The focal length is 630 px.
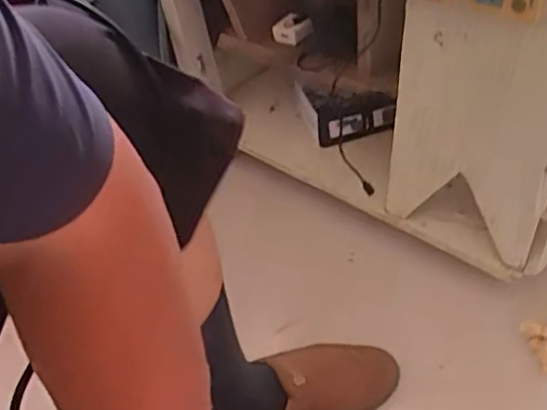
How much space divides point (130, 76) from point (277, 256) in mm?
502

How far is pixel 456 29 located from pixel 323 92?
0.300 meters

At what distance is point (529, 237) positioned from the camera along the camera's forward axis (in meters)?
0.670

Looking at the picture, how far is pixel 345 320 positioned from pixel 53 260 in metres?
0.550

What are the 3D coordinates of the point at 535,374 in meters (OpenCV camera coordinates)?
(0.295, 0.192, 0.672)

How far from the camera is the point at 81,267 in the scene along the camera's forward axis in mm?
301

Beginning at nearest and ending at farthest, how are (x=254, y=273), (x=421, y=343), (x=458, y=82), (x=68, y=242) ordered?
(x=68, y=242) → (x=458, y=82) → (x=421, y=343) → (x=254, y=273)

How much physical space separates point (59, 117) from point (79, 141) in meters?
0.013

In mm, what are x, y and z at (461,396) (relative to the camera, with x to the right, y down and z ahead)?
(212, 217, 689)

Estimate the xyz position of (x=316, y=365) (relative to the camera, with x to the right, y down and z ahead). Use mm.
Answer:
(48, 176, 694)

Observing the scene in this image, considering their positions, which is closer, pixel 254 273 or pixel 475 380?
pixel 475 380

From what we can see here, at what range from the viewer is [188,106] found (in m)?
0.434

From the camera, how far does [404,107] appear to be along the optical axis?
28.61 inches

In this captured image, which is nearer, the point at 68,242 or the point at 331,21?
the point at 68,242

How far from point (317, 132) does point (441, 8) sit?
0.345 meters

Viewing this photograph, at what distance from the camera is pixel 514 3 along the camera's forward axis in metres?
0.543

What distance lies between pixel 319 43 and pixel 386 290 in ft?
1.089

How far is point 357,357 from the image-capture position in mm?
706

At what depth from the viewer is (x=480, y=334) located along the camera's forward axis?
0.734 meters

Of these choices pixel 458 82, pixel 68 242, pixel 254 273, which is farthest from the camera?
pixel 254 273

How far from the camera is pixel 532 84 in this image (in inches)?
23.25

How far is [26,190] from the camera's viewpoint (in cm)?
27.7

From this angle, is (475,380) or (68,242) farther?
(475,380)
